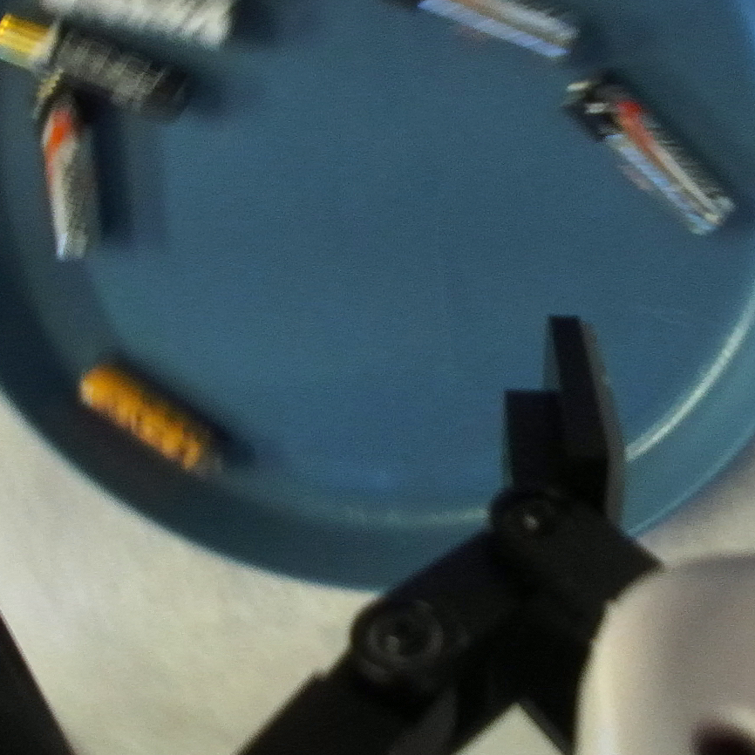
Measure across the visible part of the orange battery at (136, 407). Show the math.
Physical size ≈ 4.8 cm
Edges: (85, 374), (216, 460)
Size in the image = √((216 − 85)² + (460 − 374)²) = 157 px
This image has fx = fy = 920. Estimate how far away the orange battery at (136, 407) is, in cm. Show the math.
Distance from the camera = focal length × physical size / size in the image = 920 × 4.8 / 157 = 28.1 cm
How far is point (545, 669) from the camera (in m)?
0.10
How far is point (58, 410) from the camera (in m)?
0.29
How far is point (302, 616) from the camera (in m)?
0.33
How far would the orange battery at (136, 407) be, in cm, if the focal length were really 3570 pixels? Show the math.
Distance from the camera = focal length × physical size / size in the image = 3570 × 4.8 / 157 = 109.1 cm
